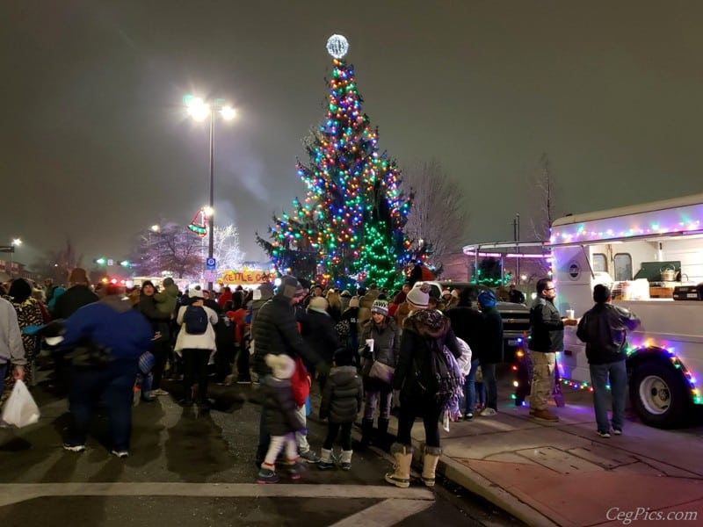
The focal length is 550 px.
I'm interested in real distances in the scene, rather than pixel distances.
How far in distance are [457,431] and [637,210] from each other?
155 inches

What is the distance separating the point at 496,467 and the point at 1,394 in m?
5.33

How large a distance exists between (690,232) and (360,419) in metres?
4.96

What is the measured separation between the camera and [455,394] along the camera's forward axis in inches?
204

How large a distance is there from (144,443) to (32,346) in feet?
11.9

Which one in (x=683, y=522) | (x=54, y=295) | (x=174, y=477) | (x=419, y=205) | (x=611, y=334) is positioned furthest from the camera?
(x=419, y=205)

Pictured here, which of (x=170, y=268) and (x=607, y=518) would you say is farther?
(x=170, y=268)

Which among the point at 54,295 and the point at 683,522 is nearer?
the point at 683,522

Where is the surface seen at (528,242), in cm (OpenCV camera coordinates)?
(333, -39, 1032)

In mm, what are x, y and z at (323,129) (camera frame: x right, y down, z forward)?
(-1222, -5917, 24219)

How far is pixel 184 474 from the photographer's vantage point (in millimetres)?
5371

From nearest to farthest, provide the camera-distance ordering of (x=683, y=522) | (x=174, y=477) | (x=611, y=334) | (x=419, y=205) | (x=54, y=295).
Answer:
(x=683, y=522) → (x=174, y=477) → (x=611, y=334) → (x=54, y=295) → (x=419, y=205)

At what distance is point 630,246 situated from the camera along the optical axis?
9016mm

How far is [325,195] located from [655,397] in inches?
725

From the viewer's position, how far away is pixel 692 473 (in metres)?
5.34

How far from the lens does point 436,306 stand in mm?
7227

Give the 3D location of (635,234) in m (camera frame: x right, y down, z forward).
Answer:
(3.88, -0.39, 7.50)

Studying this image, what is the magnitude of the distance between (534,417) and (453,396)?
297 cm

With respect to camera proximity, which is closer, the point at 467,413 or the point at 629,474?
the point at 629,474

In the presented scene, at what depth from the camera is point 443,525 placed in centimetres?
439

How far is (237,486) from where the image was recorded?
16.6ft

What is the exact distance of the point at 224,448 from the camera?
631 centimetres

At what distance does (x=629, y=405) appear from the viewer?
835cm
